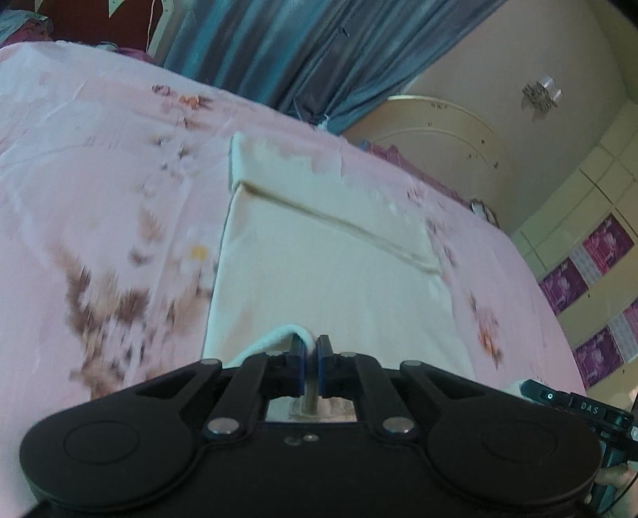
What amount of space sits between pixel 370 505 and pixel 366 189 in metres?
0.57

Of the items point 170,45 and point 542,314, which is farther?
point 170,45

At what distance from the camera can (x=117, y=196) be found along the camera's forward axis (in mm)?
241

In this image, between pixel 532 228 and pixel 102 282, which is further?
pixel 532 228

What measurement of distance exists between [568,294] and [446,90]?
2101 millimetres

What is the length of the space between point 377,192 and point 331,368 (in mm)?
525

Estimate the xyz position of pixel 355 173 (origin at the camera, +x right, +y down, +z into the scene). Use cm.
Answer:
(8.6, -19.7, 58.8)

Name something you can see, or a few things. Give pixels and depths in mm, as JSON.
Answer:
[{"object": "pink flowered bedsheet", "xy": [79, 199], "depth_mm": 209}, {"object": "cream knitted garment", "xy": [327, 271], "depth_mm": 341}]

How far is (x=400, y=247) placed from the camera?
46.7cm

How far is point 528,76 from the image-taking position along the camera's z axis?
1407mm

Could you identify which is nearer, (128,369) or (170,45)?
(128,369)

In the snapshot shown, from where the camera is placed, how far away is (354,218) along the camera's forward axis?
44.7cm

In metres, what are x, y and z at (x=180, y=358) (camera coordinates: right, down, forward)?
(-0.093, 0.062, 0.189)

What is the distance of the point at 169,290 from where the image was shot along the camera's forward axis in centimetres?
21.8

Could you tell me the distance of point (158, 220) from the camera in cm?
25.6

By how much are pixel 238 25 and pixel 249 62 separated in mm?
236

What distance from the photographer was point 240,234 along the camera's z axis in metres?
0.30

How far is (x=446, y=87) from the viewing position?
1.52 m
